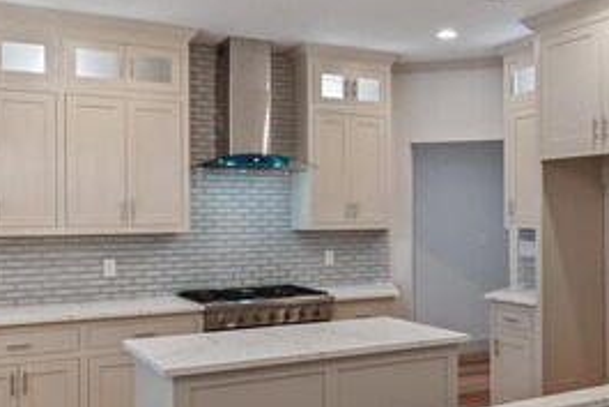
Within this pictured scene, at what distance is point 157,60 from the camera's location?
465 cm

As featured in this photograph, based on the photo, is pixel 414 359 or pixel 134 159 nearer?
pixel 414 359

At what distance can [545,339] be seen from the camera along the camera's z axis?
4479 millimetres

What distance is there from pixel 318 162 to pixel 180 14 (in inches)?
58.4

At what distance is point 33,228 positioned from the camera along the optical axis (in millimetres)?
4255

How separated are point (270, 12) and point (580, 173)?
2310 millimetres

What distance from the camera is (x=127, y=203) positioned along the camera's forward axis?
454cm

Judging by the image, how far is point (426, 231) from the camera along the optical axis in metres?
6.69

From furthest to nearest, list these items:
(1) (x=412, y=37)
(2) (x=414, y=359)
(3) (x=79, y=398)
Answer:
(1) (x=412, y=37) → (3) (x=79, y=398) → (2) (x=414, y=359)

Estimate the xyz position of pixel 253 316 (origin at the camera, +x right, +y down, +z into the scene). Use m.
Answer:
(-0.33, 0.73, 4.54)

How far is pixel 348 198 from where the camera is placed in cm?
533

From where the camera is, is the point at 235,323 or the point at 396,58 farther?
the point at 396,58

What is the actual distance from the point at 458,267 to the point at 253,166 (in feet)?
8.77

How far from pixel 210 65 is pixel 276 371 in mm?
2972

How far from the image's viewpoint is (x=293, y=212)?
5417 millimetres

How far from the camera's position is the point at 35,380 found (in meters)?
4.00

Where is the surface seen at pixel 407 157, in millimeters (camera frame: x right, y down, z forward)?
(907, -402, 6069)

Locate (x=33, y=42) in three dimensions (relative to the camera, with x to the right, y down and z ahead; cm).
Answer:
(-165, -98, 429)

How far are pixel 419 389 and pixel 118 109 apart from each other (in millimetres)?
2646

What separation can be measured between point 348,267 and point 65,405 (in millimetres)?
2430

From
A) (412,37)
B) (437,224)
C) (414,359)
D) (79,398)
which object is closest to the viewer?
(414,359)

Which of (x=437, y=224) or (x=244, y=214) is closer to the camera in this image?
(x=244, y=214)

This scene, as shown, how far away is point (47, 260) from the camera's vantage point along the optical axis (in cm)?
456
